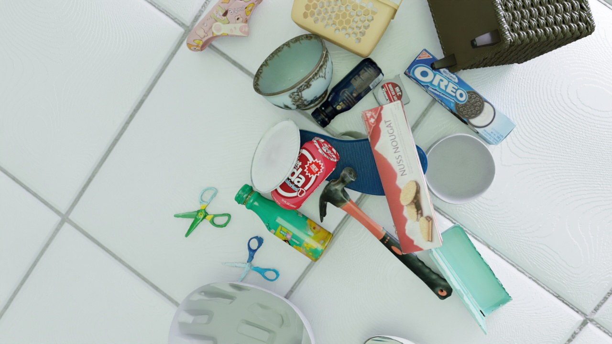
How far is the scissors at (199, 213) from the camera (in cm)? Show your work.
Edge pixels: (185, 237), (229, 214)
True size parallel to the image plane: about 10.7 cm
Size in pixels = sqrt((229 - 185)^2 + (237 - 214)^2) = 50 px
Focal length: about 440 px
Depth = focal length * true size / size in pixels = 440 * 10.7 / 50 = 94.2 cm
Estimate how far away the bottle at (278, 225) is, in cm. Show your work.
Edge pixels: (238, 190), (325, 249)
True size parallel to the image plane: about 21.2 cm
Size in pixels = sqrt((325 - 238)^2 + (249 - 190)^2) = 105 px
Depth = focal length * true size / size in pixels = 440 * 21.2 / 105 = 88.8 cm
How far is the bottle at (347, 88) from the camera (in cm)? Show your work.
Edge pixels: (316, 122), (377, 65)
True size parallel to the image plane: about 16.5 cm
Size in pixels = sqrt((377 - 316)^2 + (122 - 65)^2) = 83 px
Depth = focal length * true size / size in pixels = 440 * 16.5 / 83 = 87.5 cm
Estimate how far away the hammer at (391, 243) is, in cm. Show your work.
Edge pixels: (340, 172), (445, 298)
True size parallel to the image plane: about 32.4 cm
Size in pixels = sqrt((445 - 340)^2 + (298 - 172)^2) = 164 px
Depth = focal length * true size / size in pixels = 440 * 32.4 / 164 = 86.9 cm
